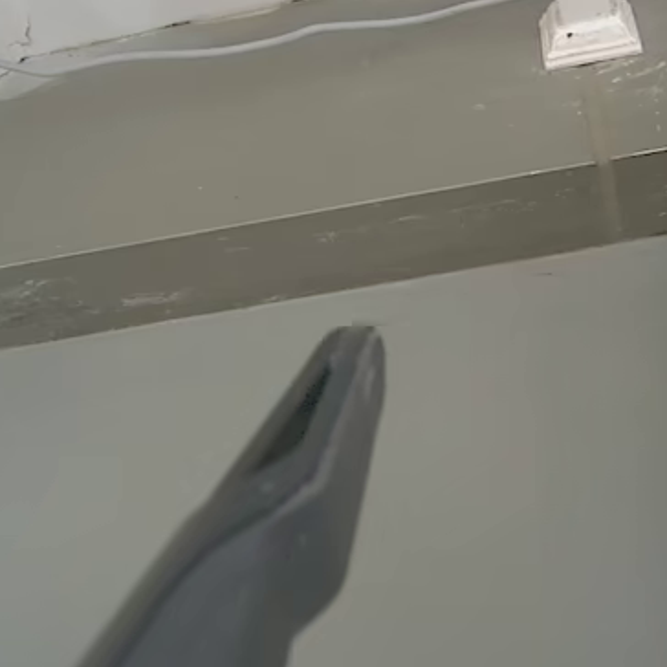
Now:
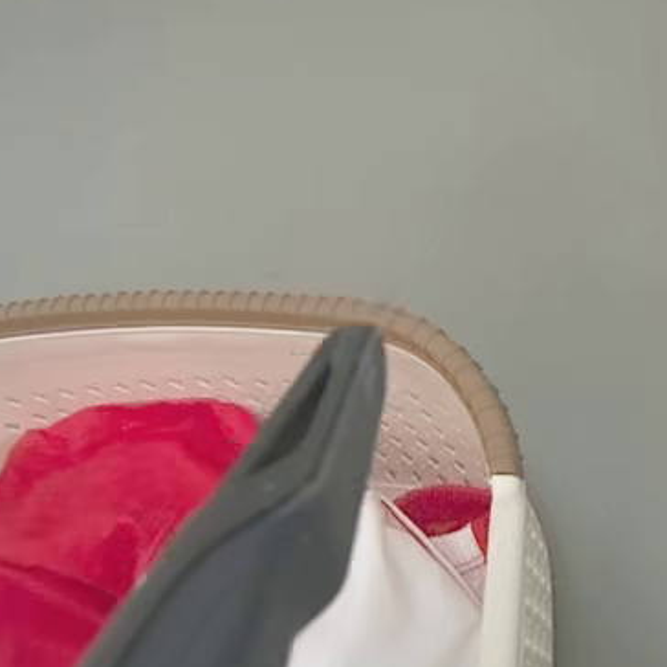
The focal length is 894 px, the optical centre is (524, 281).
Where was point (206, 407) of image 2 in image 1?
out of view
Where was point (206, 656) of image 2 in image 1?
on the gripper
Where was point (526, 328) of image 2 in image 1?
out of view
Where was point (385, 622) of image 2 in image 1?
out of view
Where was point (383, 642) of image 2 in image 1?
out of view
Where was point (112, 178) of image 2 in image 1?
out of view
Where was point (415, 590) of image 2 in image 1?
out of view
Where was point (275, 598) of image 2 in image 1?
on the gripper
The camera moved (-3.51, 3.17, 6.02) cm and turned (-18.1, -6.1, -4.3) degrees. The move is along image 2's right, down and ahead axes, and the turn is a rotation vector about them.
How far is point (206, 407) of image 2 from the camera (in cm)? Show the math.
In image 1: out of view, so can't triangulate
Depth by eye ≈ 34.6 cm
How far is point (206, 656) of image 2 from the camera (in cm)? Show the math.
In image 1: it moves with the camera, so can't triangulate
Depth by eye ≈ 6.8 cm
